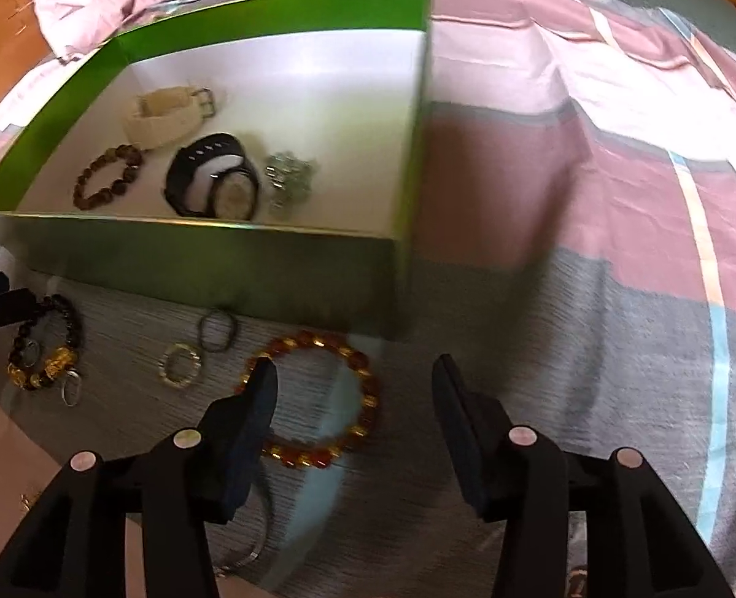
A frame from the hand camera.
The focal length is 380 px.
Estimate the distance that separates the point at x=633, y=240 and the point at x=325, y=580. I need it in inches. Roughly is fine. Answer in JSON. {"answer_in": 9}
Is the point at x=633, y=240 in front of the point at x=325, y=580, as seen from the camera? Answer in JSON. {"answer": false}
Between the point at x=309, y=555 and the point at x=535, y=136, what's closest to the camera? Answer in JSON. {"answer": "point at x=309, y=555"}
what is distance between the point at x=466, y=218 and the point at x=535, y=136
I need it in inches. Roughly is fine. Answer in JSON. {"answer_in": 3}
